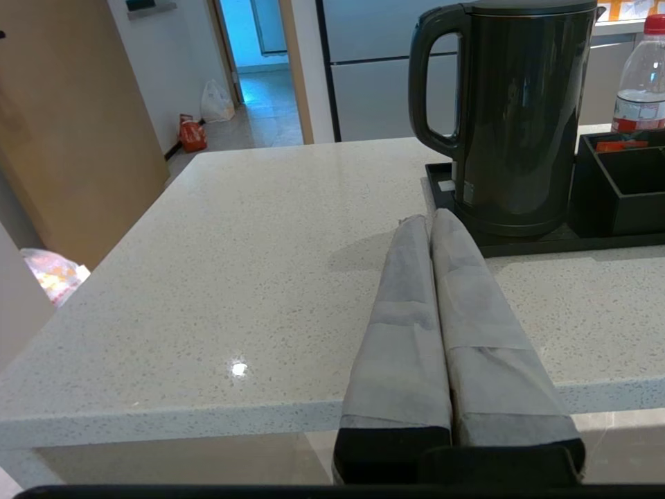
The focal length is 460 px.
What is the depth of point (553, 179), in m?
0.522
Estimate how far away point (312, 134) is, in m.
2.239
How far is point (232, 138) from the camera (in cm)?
418.0
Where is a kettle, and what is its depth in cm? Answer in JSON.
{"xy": [523, 37], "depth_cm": 43.5}
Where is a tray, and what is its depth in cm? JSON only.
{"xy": [566, 240], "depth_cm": 51.6}
